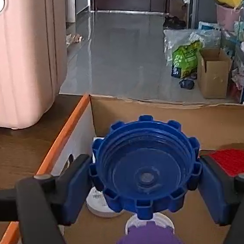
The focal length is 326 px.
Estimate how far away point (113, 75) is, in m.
2.654
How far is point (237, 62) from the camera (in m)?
2.146
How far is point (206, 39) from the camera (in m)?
2.621
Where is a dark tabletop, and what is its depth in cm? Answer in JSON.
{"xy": [8, 153], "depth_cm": 36.5}
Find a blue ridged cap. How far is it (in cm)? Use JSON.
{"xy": [146, 167], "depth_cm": 14.3}
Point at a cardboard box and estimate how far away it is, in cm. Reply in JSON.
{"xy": [239, 125], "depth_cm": 36.3}
